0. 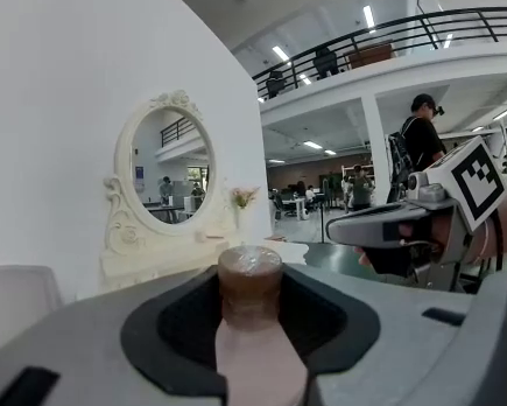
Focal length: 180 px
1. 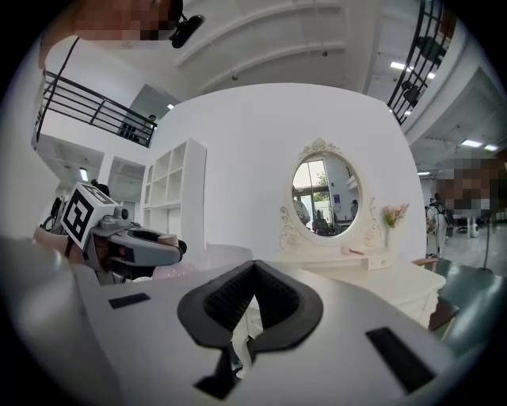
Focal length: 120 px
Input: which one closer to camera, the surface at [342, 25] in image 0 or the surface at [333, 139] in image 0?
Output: the surface at [342, 25] in image 0
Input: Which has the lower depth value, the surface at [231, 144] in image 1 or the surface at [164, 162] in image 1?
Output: the surface at [231, 144] in image 1
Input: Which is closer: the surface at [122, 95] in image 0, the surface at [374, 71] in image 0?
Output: the surface at [122, 95] in image 0
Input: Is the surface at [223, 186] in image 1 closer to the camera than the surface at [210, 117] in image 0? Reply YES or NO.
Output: NO
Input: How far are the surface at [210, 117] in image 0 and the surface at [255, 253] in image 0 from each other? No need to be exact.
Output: 103 centimeters
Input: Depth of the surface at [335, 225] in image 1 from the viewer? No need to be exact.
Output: 69 centimeters
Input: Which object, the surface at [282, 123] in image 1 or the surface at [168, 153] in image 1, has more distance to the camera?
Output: the surface at [168, 153] in image 1
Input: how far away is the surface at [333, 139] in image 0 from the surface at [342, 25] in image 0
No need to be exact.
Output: 296 centimeters
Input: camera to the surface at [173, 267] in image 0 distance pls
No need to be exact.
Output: 72 centimeters
